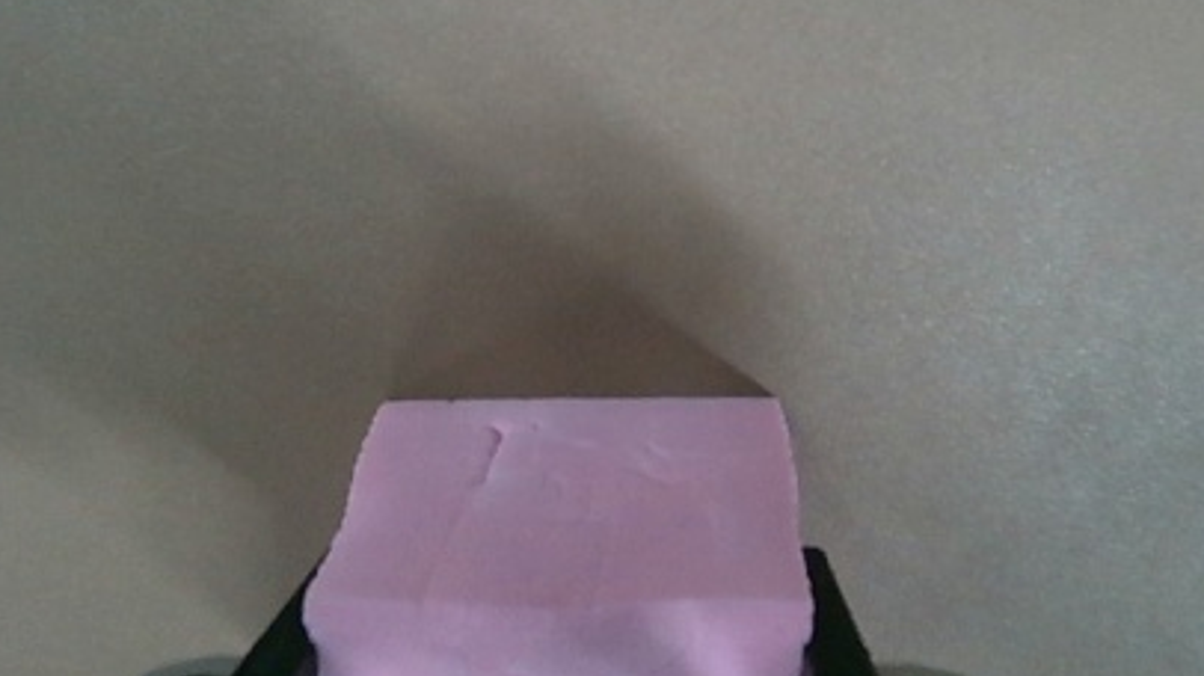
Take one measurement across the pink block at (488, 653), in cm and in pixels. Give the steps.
Physical size ≈ 5.3 cm
Edges: (321, 653), (799, 653)
Size in pixels = 799 - 321 = 478 px
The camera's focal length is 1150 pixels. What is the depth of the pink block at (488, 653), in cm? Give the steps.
Depth = focal length * physical size / size in pixels = 1150 * 5.3 / 478 = 12.8 cm
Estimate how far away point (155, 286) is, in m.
0.18
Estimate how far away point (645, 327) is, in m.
0.18
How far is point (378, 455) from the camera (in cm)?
16.0
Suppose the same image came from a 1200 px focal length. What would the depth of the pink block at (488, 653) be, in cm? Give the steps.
Depth = focal length * physical size / size in pixels = 1200 * 5.3 / 478 = 13.3 cm
